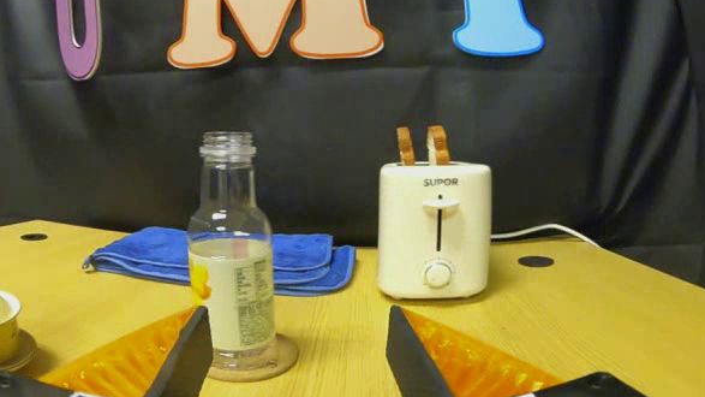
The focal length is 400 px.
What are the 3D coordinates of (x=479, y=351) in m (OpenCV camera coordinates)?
(0.043, 0.059, 0.115)

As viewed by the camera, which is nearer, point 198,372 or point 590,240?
point 198,372

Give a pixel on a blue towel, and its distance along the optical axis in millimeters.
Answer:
(297, 255), 502 millimeters

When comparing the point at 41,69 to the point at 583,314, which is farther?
the point at 41,69

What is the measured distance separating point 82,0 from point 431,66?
2.428 ft

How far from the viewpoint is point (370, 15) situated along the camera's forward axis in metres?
0.56

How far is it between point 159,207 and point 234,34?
0.39m

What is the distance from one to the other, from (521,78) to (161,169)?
0.66m

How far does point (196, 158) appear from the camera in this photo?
0.63 metres

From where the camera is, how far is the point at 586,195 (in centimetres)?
60.3

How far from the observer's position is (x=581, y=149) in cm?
58.5

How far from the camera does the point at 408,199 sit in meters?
0.39

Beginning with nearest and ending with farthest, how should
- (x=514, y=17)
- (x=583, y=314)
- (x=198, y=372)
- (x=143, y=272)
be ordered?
(x=198, y=372)
(x=583, y=314)
(x=143, y=272)
(x=514, y=17)

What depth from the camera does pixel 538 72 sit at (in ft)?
1.85

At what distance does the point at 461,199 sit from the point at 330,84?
0.33 metres

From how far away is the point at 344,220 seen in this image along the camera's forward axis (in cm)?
64.0

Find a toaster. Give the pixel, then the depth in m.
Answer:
(434, 229), 0.388 m

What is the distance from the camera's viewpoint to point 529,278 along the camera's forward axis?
17.81 inches

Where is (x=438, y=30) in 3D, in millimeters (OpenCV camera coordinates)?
(150, -305, 562)

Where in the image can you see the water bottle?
(233,266)
